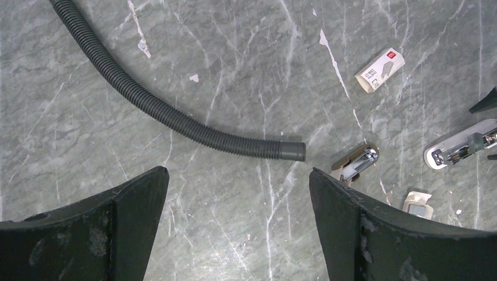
Operator: How far are you from the spot at (463, 149)? Measure from the fingertips. [millimetres] Roughly is fine. Reply in plain English.
Robot: Approximately 322 mm.
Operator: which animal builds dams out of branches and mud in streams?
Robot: beavers build dams from branches and mud.
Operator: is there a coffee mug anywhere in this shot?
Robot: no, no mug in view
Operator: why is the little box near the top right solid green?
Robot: it's not green, it's mostly white
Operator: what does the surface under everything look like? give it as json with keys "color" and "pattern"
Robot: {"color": "grey", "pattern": "marbled with white veins"}
Operator: What is the depth gap between the gripper fingertips and the black corrugated hose at (176, 117), along the approach direction only? [millimetres] Roughly is fine. Reply in plain English.
Robot: That'd be 141 mm.
